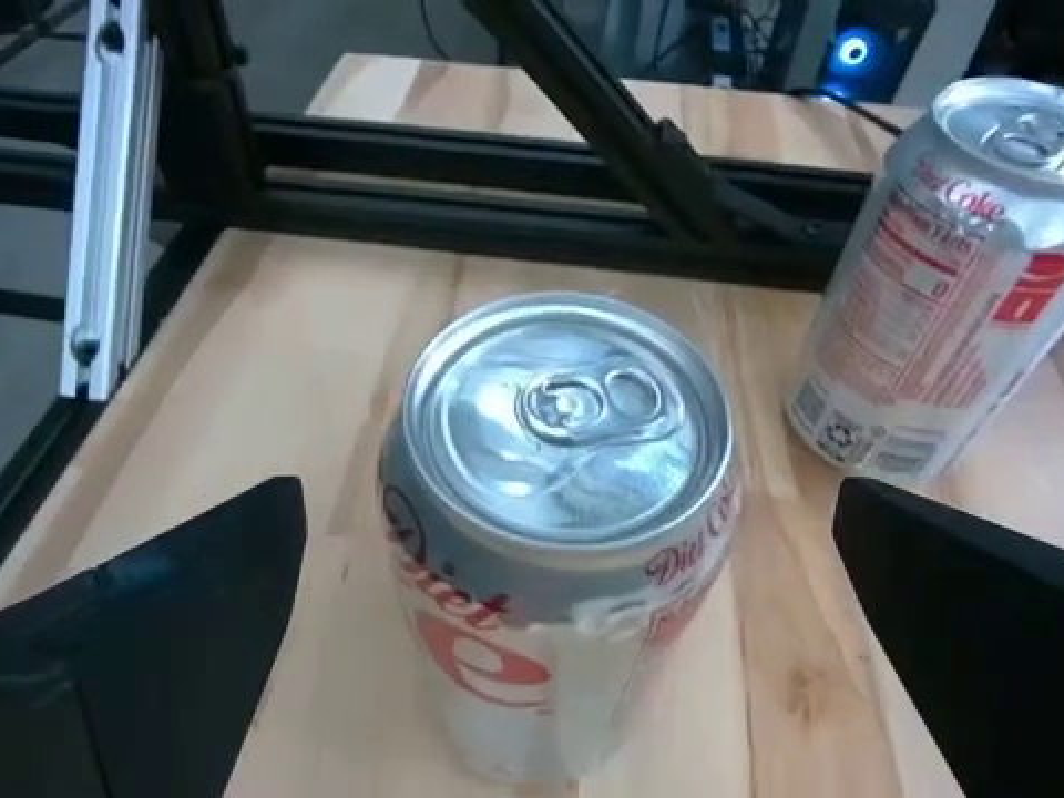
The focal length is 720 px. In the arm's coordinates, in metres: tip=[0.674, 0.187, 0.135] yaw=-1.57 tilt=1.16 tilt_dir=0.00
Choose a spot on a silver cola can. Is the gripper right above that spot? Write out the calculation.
Silver cola can: pixel (559, 522)
Where the gripper would land: (590, 515)
Gap right in the image ≈ -0.005 m
Gap up in the image ≈ -0.003 m
Image right, in the arm's axes = (cos(yaw), sin(yaw)) = (cos(-1.57), sin(-1.57)) = (0.001, -1.000)
Image up, in the arm's axes = (-sin(yaw), cos(yaw)) = (1.000, 0.001)
Move = gap right × image right + gap up × image up = -0.005 × (0.001, -1.000) + (-0.003) × (1.000, 0.001) = (-0.003, 0.005) m
Target = tip + move = (0.674, 0.187) + (-0.003, 0.005) = (0.671, 0.192) m
Length of the move = √((-0.003)² + 0.005²) = 0.006 m
Lined up (within 0.02 m)? 0.006 < 0.02, so yes
